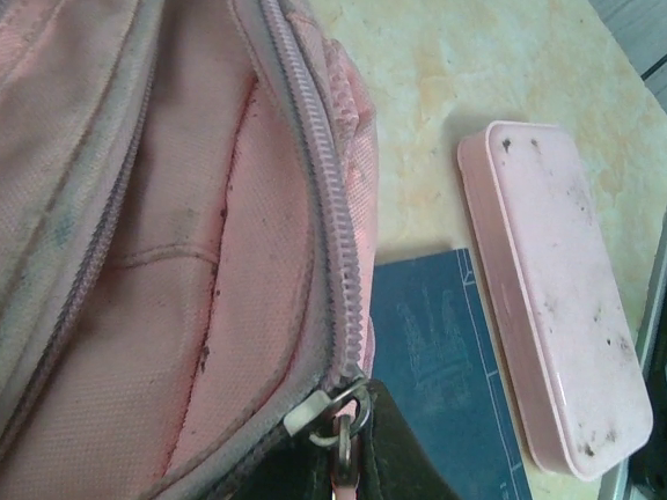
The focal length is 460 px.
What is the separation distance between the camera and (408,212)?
24.4cm

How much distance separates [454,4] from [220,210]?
24.8cm

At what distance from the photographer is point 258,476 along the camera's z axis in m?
0.064

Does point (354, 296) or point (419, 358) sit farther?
point (419, 358)

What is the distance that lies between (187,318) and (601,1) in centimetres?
49.7

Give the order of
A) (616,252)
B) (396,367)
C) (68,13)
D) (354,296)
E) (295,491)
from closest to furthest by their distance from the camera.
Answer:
(295,491), (354,296), (68,13), (396,367), (616,252)

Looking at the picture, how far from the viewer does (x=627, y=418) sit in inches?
10.22

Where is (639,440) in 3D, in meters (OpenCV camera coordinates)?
(0.180, 0.112, 0.263)

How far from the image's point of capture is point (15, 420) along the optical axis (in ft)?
0.390

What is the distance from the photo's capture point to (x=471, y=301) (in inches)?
9.62

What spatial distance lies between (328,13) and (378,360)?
18.3 cm

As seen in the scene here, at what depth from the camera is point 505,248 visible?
25.1 cm

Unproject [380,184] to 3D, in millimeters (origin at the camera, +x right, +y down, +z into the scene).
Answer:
(24, -34, 238)

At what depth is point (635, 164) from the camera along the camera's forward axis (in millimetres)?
396

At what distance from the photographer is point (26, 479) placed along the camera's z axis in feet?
0.375

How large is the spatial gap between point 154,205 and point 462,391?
0.168m

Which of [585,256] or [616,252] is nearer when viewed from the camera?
[585,256]

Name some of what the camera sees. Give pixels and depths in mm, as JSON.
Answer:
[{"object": "closed zip", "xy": [314, 171], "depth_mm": 110}]
